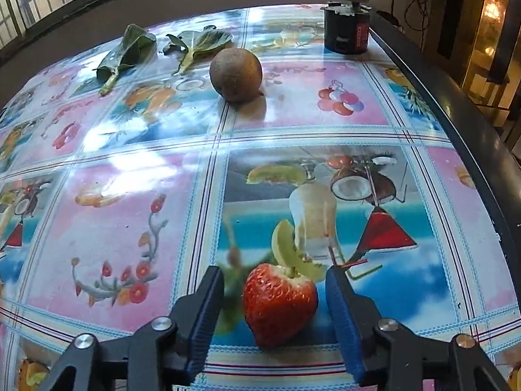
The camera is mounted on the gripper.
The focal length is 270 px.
closest to cam between the strawberry at <280, 300> and the kiwi at <236, 69>? Tell me briefly. The strawberry, it seems.
Looking at the picture, what's the actual width of the strawberry at <280, 300>? A rough figure will do. Tell me briefly. Best guess: 3 cm.
